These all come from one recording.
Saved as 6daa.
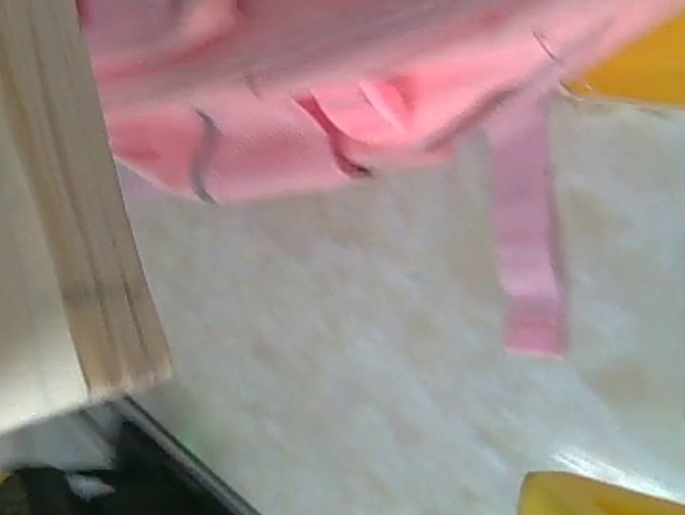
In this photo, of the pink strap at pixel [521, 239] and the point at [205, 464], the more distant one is the point at [205, 464].
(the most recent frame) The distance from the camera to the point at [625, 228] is 0.289 metres.
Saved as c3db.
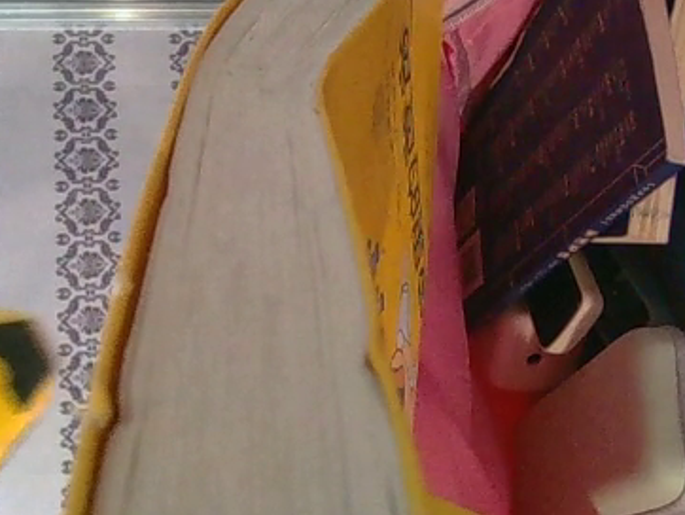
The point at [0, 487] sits 0.718 metres from the camera.
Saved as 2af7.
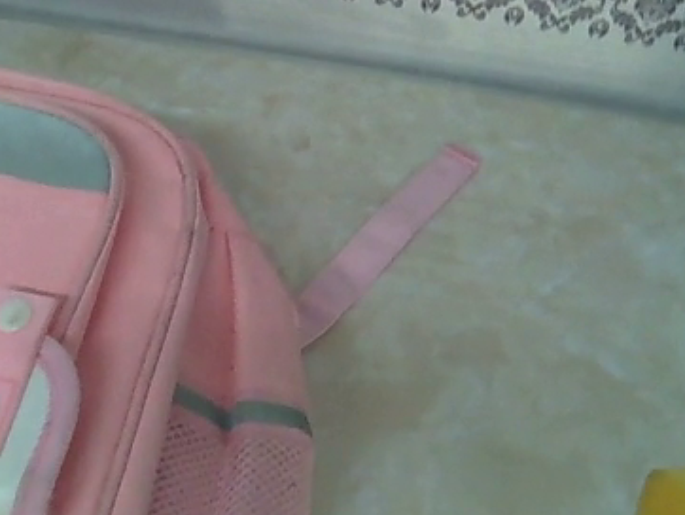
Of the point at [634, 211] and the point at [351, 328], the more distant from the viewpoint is the point at [634, 211].
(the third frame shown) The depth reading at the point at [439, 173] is 0.487 metres.
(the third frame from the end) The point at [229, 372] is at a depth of 0.481 metres.
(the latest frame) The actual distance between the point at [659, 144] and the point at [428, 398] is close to 0.275 metres.
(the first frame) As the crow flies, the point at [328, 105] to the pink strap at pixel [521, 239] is 0.101 metres.
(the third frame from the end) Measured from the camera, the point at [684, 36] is 0.256 metres away.
